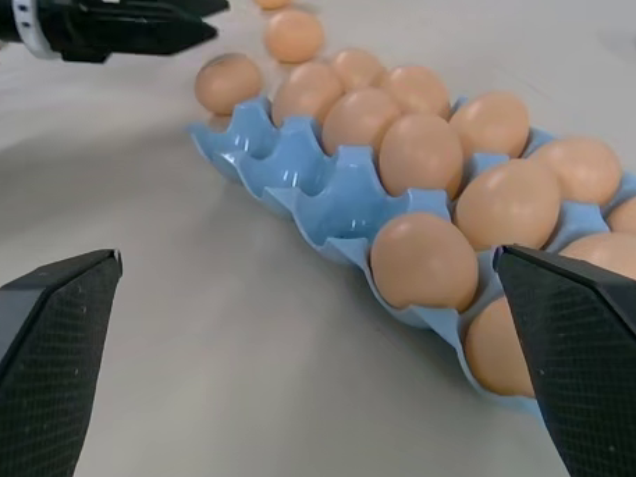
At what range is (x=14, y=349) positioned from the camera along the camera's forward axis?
0.062 m

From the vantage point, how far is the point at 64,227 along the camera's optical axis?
0.301m

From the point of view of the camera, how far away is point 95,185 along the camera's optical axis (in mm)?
330

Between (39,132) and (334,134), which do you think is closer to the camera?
(334,134)

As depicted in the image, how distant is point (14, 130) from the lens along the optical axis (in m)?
0.386

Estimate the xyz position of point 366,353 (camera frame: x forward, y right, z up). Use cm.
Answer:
(23.4, 2.0, -4.8)

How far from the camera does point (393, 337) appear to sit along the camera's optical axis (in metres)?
0.242

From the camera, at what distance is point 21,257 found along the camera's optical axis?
0.281m

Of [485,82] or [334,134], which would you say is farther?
[485,82]

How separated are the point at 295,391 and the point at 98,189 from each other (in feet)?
0.619

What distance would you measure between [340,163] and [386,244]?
4.8 cm

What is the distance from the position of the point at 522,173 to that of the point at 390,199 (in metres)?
0.058

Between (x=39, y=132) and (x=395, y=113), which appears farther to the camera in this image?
(x=39, y=132)

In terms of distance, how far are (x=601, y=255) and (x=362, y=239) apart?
9.2cm

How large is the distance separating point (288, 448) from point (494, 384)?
0.077m

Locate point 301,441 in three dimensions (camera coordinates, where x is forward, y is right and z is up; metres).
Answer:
(0.203, -0.006, -0.075)

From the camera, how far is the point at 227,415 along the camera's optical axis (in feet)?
0.696

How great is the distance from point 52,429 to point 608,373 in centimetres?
7.3

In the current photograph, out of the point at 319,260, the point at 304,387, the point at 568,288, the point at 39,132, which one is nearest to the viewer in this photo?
the point at 568,288

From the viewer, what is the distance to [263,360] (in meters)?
0.231

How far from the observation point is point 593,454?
77 millimetres

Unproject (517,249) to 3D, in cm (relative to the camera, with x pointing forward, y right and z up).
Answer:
(10.1, 3.6, -0.2)

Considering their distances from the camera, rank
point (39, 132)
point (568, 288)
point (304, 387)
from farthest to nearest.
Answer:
point (39, 132) > point (304, 387) > point (568, 288)
